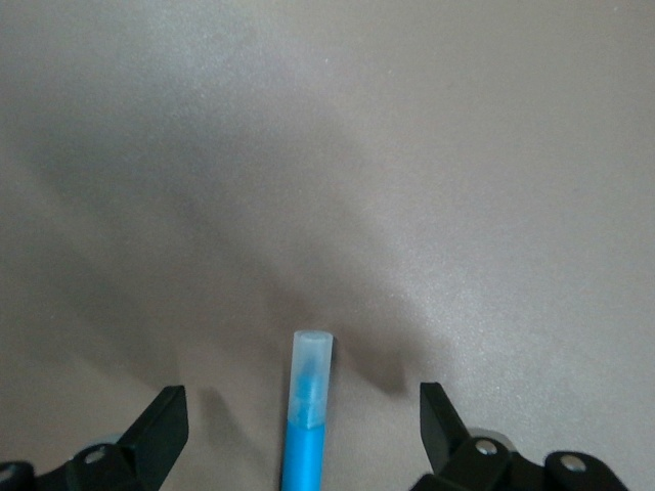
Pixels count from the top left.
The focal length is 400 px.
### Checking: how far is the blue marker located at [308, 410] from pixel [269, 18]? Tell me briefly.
Just about 155 millimetres.

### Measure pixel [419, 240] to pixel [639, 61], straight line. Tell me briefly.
Looks like 113 millimetres.

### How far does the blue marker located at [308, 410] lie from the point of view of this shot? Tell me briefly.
Approximately 153 millimetres.

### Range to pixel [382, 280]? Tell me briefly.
I'd estimate 161 millimetres.

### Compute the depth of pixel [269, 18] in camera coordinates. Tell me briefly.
Depth: 157 millimetres.

